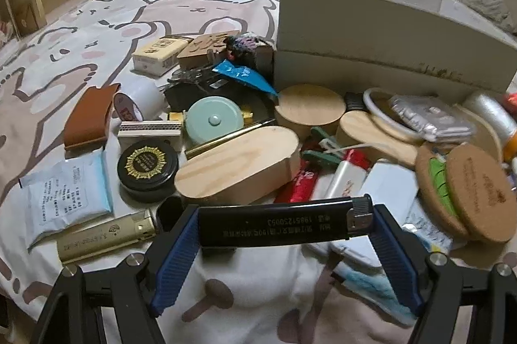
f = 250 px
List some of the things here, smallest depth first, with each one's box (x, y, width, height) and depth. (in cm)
blue plastic packet: [334, 262, 84, 65]; 12.3 cm
beige lighter: [57, 209, 100, 55]; 12.6 cm
round cork coaster: [415, 144, 54, 95]; 15.3 cm
round black tin: [117, 140, 61, 63]; 15.8 cm
oval wooden box: [175, 126, 125, 79]; 15.8 cm
white power bank: [331, 161, 87, 107]; 16.5 cm
brown leather case: [63, 83, 57, 67]; 17.9 cm
blue plastic packet: [213, 60, 65, 36]; 22.2 cm

